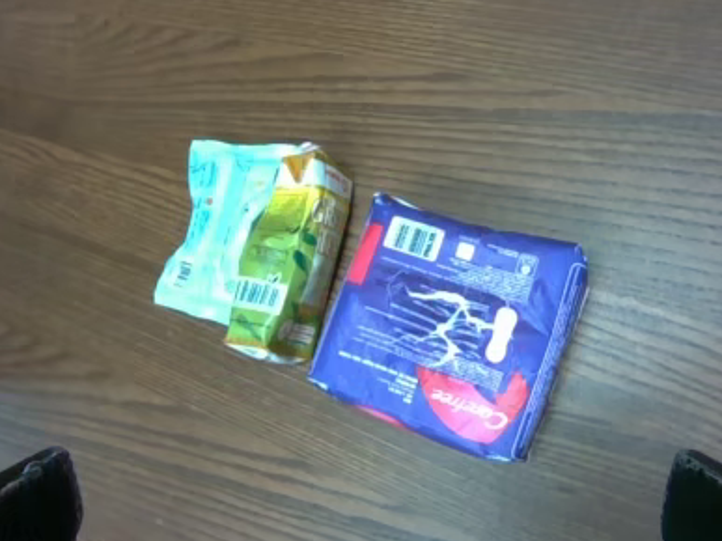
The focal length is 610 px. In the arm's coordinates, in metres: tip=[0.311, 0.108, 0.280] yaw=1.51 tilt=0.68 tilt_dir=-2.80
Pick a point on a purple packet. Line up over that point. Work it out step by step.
Purple packet: at (461, 293)
Spot straight below the gripper: (507, 410)
Gap right in the image ≈ -0.022 m
Gap up in the image ≈ 0.061 m
Image right, in the arm's axes = (cos(yaw), sin(yaw)) = (cos(1.51), sin(1.51)) = (0.061, 0.998)
Image up, in the arm's axes = (-sin(yaw), cos(yaw)) = (-0.998, 0.061)
Move = gap right · image right + gap up · image up = -0.022 · (0.061, 0.998) + 0.061 · (-0.998, 0.061) = (-0.062, -0.018) m
Goal = tip + move = (0.311, 0.108) + (-0.062, -0.018) = (0.249, 0.090) m
Distance to move = √((-0.062)² + (-0.018)²) = 0.065 m
Lined up to begin with (within 0.02 m)? 0.065 ≥ 0.02, so no
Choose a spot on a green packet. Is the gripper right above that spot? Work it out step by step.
Green packet: at (295, 235)
Spot straight below the gripper: (507, 410)
Gap right in the image ≈ -0.126 m
Gap up in the image ≈ 0.103 m
Image right, in the arm's axes = (cos(yaw), sin(yaw)) = (cos(1.51), sin(1.51)) = (0.061, 0.998)
Image up, in the arm's axes = (-sin(yaw), cos(yaw)) = (-0.998, 0.061)
Move = gap right · image right + gap up · image up = -0.126 · (0.061, 0.998) + 0.103 · (-0.998, 0.061) = (-0.110, -0.119) m
Goal = tip + move = (0.311, 0.108) + (-0.110, -0.119) = (0.201, -0.011) m
Distance to move = √((-0.110)² + (-0.119)²) = 0.162 m
Lined up (within 0.02 m)? 0.162 ≥ 0.02, so no
